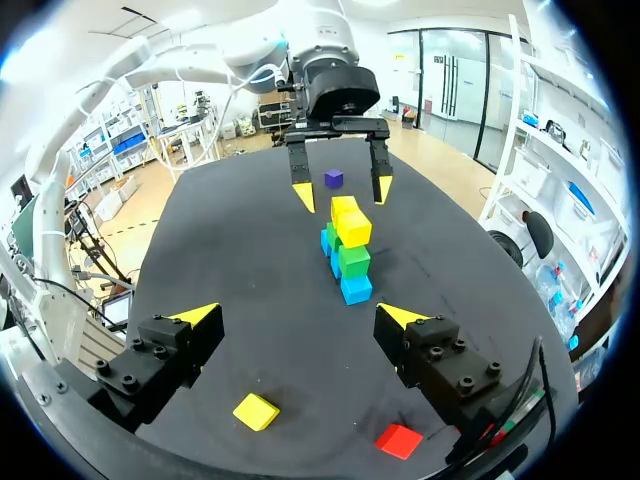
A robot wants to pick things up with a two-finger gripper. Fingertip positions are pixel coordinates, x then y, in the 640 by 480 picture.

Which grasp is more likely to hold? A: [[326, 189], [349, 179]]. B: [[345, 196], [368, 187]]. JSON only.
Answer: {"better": "A", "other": "misses"}

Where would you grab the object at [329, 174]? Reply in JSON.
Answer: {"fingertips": [[324, 176], [345, 188]]}

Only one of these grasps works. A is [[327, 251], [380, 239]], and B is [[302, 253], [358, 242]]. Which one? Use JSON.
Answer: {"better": "A", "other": "finger_hits_object"}

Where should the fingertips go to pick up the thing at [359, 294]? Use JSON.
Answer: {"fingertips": [[324, 245], [374, 231]]}

